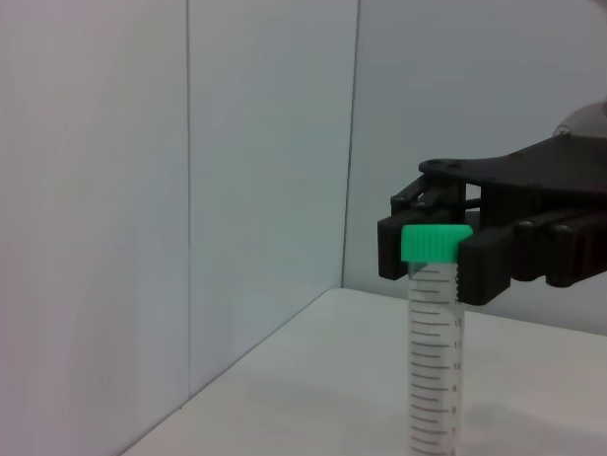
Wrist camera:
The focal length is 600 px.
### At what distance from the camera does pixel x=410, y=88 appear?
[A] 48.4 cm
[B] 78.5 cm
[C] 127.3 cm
[B]

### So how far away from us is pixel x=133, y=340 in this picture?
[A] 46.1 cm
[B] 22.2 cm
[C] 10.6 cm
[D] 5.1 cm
[A]

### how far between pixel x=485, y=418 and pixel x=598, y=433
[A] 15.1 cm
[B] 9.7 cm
[B]

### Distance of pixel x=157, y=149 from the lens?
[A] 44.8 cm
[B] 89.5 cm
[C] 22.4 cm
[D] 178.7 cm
[A]

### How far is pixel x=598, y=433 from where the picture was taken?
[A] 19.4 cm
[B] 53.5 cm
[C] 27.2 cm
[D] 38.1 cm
[B]

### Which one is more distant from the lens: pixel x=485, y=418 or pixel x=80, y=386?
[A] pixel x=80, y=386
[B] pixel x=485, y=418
[B]

